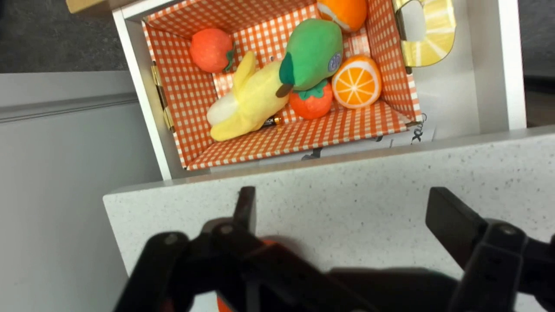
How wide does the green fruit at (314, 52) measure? That'd be about 0.065m.
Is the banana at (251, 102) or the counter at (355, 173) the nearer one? It's the counter.
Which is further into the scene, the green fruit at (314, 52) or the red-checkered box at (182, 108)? The red-checkered box is the farther one.
